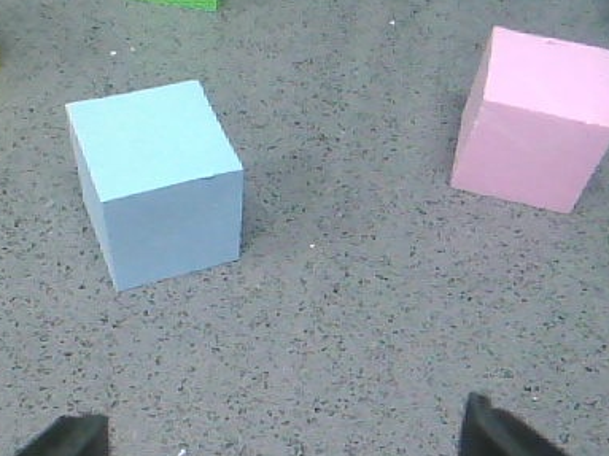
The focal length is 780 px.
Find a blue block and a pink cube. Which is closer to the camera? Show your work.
Blue block: pixel (159, 166), depth ≈ 31.7 cm
Pink cube: pixel (541, 118), depth ≈ 36.2 cm
Depths: 31.7 < 36.2
Closer to the camera: blue block
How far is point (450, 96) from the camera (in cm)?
45.4
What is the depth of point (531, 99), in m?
0.364
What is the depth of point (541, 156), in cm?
37.8
